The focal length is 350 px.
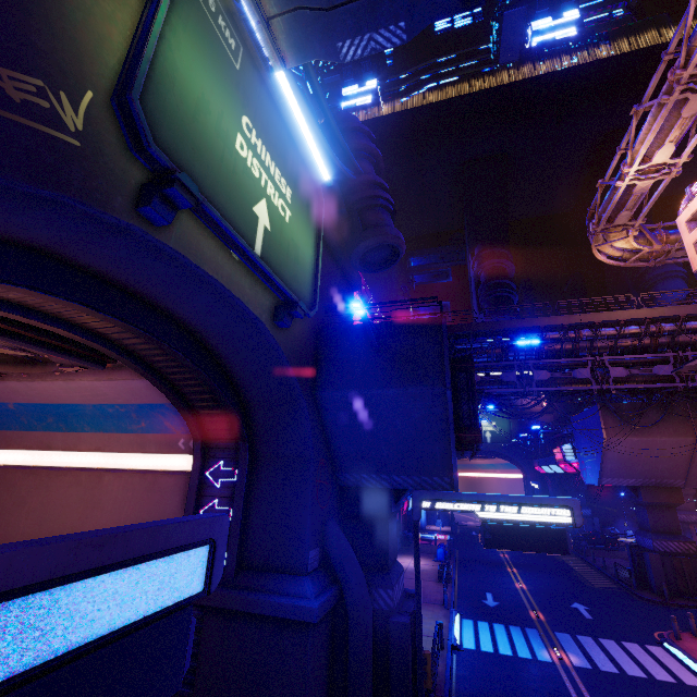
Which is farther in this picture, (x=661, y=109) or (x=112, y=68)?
(x=661, y=109)

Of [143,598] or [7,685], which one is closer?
[7,685]

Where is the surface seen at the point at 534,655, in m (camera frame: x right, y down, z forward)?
(8.89, 14.68, 16.69)

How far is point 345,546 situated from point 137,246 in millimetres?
12212

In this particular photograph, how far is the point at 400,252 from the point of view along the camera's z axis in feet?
51.6

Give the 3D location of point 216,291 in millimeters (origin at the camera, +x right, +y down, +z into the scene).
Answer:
(-3272, -1414, 8617)

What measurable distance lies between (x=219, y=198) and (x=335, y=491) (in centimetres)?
1220

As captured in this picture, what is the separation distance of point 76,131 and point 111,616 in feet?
20.8

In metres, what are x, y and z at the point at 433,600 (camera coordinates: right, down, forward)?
(5.61, 16.55, 22.88)

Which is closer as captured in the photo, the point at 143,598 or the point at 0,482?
the point at 143,598

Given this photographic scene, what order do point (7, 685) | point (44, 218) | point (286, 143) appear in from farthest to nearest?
point (286, 143) > point (44, 218) > point (7, 685)

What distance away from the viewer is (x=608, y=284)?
67.5 meters

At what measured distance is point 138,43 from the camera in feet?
19.0

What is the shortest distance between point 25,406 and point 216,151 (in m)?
15.4

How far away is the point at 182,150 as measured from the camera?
6.44 metres

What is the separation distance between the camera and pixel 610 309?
6731 centimetres

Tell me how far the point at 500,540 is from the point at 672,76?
2041 centimetres

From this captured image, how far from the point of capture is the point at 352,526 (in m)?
15.2

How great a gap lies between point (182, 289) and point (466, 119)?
3057 inches

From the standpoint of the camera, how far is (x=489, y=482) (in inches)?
3017

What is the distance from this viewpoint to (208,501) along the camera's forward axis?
44.2 feet

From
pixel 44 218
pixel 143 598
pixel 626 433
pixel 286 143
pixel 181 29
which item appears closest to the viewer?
pixel 143 598

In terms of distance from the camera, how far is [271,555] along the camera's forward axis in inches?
480
